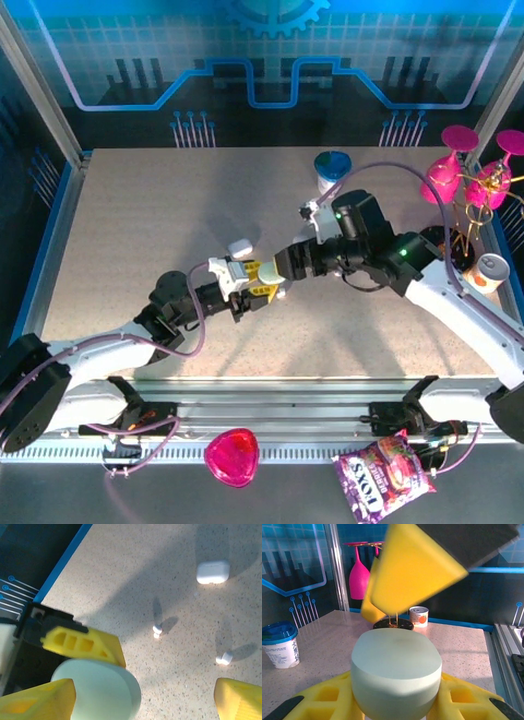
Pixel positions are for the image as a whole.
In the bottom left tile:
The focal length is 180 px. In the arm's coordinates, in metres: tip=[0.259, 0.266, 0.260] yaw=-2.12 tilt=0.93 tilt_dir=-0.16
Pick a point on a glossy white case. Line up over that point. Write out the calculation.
Glossy white case: at (213, 571)
Where the gripper would land: (213, 689)
Offset right in the picture: about 0.033 m
Offset up in the picture: about 0.204 m
Picture right, in the arm's axes = (cos(yaw), sin(yaw)) = (cos(-2.12), sin(-2.12)) = (-0.522, -0.853)
Picture up, in the arm's axes = (-sin(yaw), cos(yaw)) = (0.853, -0.522)
Move = offset right * picture right + offset up * picture up = 0.033 * (-0.522, -0.853) + 0.204 * (0.853, -0.522) = (0.157, -0.135) m
New position = tip + move = (0.259, 0.266) + (0.157, -0.135) = (0.416, 0.131) m
Length of the move = sqrt(0.157^2 + (-0.135)^2) = 0.207 m
Lined up before the move (within 0.02 m)? 0.207 >= 0.02, so no
